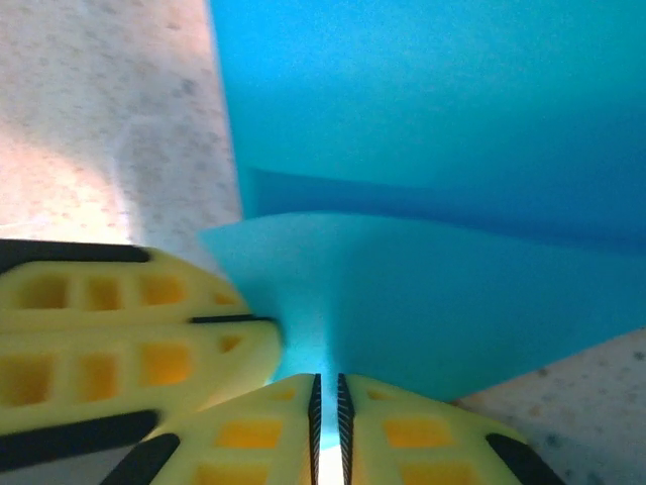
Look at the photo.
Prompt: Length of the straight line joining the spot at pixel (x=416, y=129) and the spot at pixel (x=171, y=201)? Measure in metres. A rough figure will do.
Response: Roughly 0.09 metres in a straight line.

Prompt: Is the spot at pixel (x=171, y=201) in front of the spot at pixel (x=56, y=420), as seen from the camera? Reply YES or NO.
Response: NO

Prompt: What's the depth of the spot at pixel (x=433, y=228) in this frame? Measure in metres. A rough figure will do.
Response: Roughly 0.07 metres from the viewpoint.

